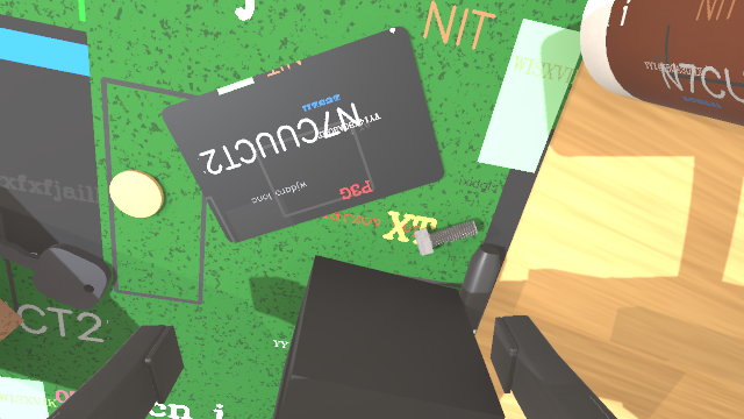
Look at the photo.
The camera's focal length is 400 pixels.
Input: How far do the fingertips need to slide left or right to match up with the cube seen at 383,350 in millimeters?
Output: right: 14
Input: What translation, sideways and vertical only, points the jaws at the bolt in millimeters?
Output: right: 39, up: 21
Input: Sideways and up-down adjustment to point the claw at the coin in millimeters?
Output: left: 73, up: 37
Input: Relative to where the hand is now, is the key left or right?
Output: left
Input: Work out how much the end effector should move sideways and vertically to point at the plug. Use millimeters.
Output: right: 53, up: 3
